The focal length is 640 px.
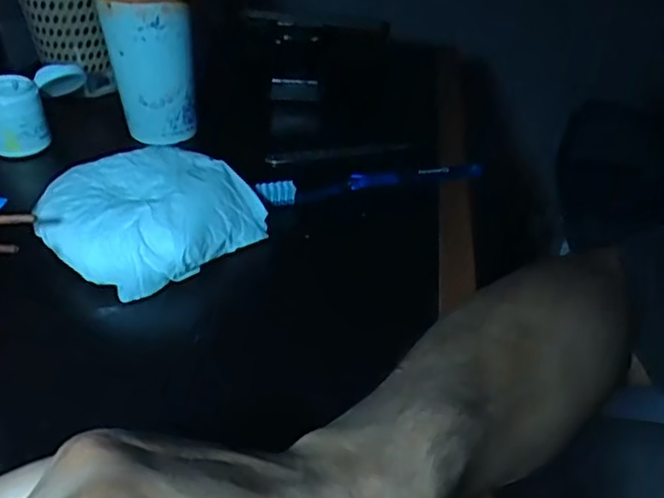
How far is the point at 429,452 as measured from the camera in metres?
0.217

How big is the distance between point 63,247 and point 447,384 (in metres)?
0.255

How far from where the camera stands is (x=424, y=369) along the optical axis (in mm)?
259

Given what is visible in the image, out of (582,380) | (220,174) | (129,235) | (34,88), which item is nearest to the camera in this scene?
(582,380)

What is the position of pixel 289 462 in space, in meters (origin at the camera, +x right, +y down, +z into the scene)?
(-0.013, 0.069, 0.204)

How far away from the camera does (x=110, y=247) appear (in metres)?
0.377

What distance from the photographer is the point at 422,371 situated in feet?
0.847

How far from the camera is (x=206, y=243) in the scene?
40.0 centimetres

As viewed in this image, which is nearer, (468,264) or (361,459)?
(361,459)

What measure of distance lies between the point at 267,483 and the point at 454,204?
0.348m

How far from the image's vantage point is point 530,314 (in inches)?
11.47

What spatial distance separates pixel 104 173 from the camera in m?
0.432

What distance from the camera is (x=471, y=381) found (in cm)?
25.0

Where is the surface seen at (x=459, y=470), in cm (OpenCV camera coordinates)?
(4.6, 7.9, 22.3)

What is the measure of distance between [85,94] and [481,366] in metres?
0.483

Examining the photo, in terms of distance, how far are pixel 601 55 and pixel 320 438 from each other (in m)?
0.789

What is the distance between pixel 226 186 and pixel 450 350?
21.4cm

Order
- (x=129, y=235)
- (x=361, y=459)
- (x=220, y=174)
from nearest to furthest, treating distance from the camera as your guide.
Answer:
(x=361, y=459) < (x=129, y=235) < (x=220, y=174)

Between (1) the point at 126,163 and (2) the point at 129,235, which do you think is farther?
(1) the point at 126,163

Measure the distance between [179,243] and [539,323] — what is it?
0.691 ft

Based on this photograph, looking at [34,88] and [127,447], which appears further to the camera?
[34,88]

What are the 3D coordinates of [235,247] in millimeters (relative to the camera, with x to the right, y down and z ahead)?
(-63, -1, 421)

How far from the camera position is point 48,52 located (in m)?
0.573
